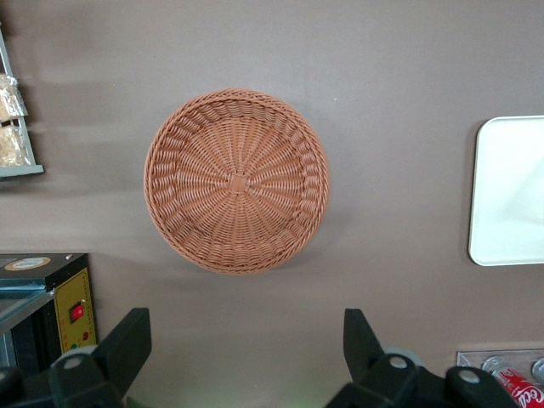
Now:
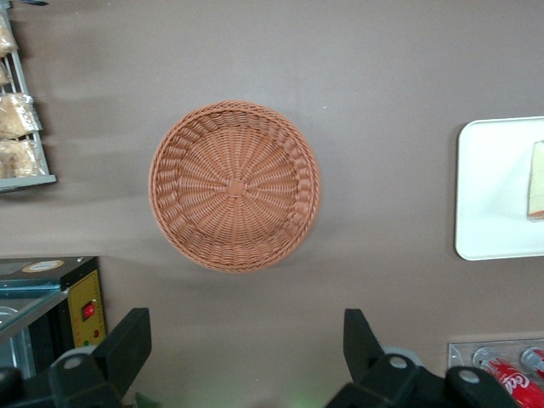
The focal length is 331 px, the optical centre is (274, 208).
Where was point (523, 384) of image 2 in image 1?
[538, 399]
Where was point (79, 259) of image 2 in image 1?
[68, 257]
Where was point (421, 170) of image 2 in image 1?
[436, 169]
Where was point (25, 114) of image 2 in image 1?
[8, 97]
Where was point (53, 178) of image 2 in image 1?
[40, 169]
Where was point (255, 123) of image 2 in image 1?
[260, 114]
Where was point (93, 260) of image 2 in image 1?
[82, 258]
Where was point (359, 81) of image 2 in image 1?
[374, 71]
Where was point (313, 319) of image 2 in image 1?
[316, 323]
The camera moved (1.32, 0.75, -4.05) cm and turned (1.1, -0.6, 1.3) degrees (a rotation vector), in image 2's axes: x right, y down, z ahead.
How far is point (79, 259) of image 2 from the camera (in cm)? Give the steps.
Match in image 1: (68, 257)
Lens distortion: small
Without the rotation = (68, 257) rotated by (-1.1, 0.6, -1.3) degrees = (73, 268)
Disparity in y = 268 - 259 = 9 px, too small to triangulate
Depth ≈ 60.7 cm
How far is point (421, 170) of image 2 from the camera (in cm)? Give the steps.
Match in image 1: (436, 169)
Lens distortion: small
Without the rotation = (436, 169) rotated by (-1.1, 0.6, -1.3) degrees = (439, 172)
Disparity in x = 439 - 421 = 18 px
Pixels from centre = 439 - 274 = 165 px
Depth = (focal length * move right - pixels from centre * move ahead) / disparity = (331 * 1.32 - 165 * (-4.05)) / 18 = (436.92 - (-668.25)) / 18 = 1105.17 / 18 = 61.4 cm
